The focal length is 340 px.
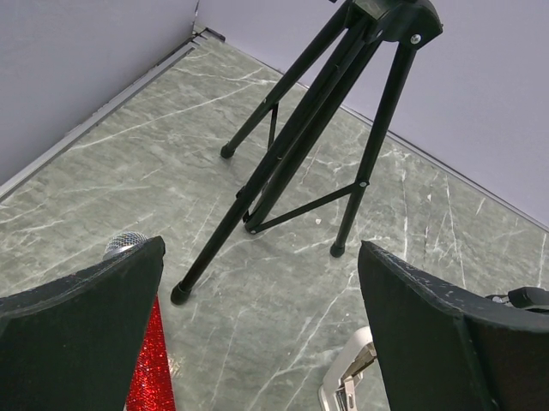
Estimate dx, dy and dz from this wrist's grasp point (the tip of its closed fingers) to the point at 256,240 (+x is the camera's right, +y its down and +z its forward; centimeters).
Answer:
(-1.6, 2.4, 28.5)

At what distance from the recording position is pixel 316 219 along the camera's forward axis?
48.7cm

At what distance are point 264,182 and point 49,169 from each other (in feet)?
0.943

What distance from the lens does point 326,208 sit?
507mm

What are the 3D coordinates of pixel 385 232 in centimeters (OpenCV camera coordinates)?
(17.4, 3.9, 52.1)

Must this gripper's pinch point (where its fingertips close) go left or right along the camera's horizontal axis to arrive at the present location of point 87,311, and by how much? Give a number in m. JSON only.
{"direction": "left", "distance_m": 0.044}

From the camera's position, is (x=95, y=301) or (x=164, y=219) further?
(x=164, y=219)

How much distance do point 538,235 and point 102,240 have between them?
77.8 cm

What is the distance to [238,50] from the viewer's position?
0.645 meters

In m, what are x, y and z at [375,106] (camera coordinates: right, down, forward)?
(0.204, -0.203, 0.670)

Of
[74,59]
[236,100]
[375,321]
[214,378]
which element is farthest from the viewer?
[236,100]

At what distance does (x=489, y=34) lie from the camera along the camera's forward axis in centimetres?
51.9

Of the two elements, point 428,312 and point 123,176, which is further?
point 123,176

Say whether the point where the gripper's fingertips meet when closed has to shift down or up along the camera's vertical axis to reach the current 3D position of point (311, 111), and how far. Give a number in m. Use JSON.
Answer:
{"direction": "up", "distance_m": 0.083}

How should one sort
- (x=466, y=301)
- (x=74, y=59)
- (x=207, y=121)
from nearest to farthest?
(x=466, y=301)
(x=74, y=59)
(x=207, y=121)

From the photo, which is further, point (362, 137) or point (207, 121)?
point (362, 137)

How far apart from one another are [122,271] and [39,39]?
0.359 metres

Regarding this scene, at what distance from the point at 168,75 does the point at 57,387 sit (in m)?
0.544

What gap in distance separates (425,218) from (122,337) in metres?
0.557

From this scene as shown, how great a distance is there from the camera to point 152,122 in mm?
479

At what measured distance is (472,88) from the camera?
0.582 m

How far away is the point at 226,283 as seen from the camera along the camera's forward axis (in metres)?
0.390

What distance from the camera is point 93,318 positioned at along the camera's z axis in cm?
9.2

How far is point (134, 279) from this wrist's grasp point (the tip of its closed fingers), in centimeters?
5.4

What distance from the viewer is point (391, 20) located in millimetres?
193

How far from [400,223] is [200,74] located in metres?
0.416

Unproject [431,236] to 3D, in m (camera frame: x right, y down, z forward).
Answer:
(0.261, 0.048, 0.553)
